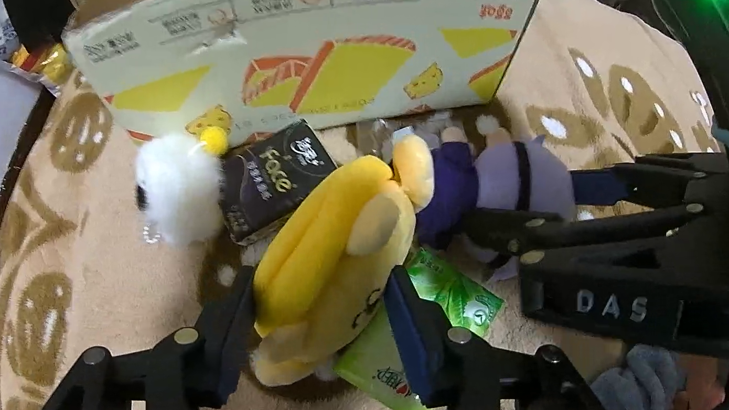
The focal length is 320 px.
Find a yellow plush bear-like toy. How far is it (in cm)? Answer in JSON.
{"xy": [337, 252], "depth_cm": 10.1}
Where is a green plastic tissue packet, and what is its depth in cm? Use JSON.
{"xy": [447, 288], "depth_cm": 13.9}
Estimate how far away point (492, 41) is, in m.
0.15
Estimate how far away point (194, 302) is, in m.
0.16
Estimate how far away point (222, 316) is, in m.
0.08
